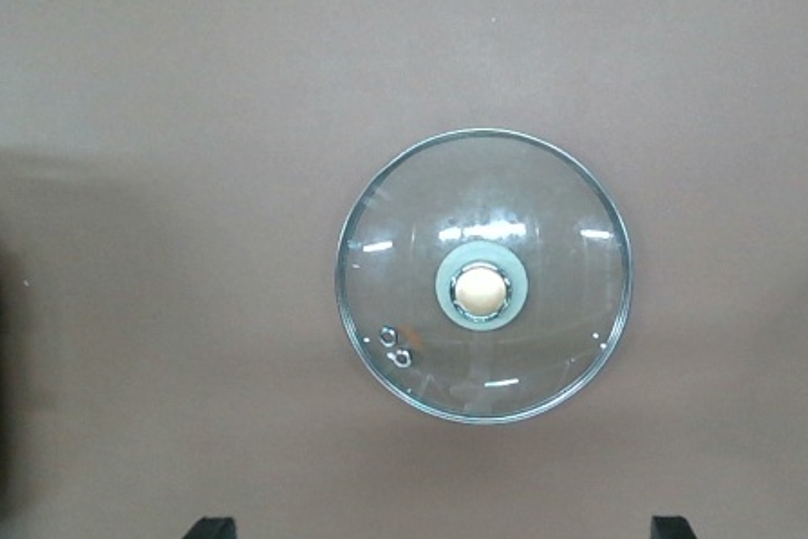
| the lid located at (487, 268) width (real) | 24 cm |
